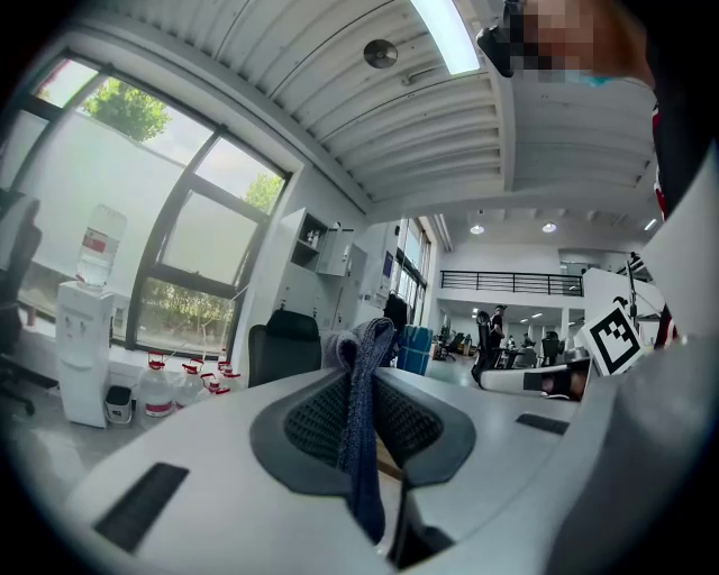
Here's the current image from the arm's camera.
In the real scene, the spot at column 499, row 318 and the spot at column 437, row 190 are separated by 10 feet, point to point.
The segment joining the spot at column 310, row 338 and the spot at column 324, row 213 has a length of 5 feet.
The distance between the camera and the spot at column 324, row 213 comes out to 7 feet.
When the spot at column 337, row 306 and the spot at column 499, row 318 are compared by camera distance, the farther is the spot at column 499, row 318.
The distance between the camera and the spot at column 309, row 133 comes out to 5 feet.
